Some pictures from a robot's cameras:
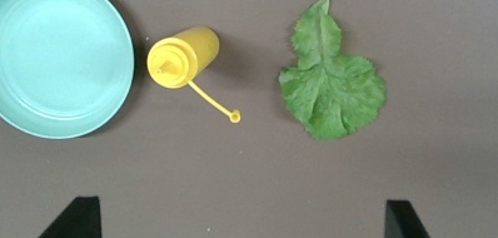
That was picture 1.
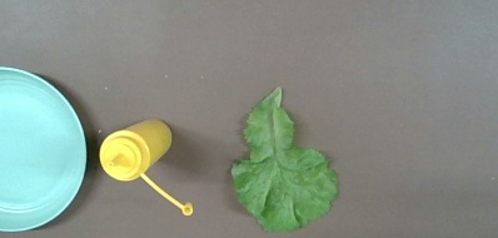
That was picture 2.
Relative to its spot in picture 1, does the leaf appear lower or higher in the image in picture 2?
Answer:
lower
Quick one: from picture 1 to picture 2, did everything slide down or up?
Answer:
down
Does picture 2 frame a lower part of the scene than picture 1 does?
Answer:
no
